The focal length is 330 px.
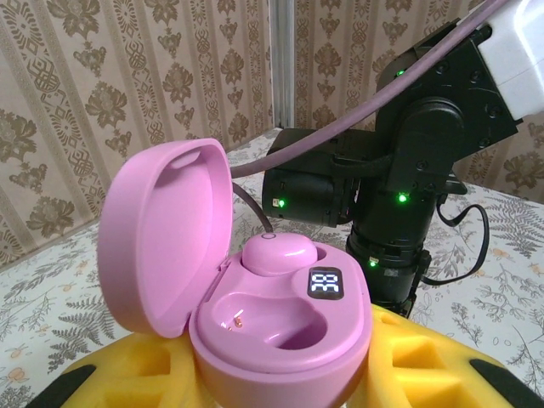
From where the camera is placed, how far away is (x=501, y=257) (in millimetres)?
445

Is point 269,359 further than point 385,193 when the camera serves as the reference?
No

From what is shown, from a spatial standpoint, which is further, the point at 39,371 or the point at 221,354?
the point at 39,371

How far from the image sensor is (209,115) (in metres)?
0.698

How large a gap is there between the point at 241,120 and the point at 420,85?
0.639 meters

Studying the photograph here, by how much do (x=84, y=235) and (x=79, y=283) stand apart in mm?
104

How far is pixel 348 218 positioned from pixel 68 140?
0.458m

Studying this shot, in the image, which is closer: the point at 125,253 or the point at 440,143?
the point at 125,253

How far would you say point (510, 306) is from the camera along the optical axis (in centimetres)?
38.2

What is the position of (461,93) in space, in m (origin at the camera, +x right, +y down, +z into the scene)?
(0.098, -0.058, 0.173)

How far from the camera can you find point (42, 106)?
460 mm

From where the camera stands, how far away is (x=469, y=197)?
561 mm

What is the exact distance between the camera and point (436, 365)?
6.6cm

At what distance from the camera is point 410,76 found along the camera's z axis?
0.167 m

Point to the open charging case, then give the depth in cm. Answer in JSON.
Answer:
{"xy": [340, 335], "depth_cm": 6.6}

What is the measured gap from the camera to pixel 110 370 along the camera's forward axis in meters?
0.061

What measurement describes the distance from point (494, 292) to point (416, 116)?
1.095ft

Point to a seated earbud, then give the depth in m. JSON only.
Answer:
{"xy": [276, 252], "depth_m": 0.092}

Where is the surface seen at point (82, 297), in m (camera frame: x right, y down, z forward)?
(-0.242, 0.116, 0.412)
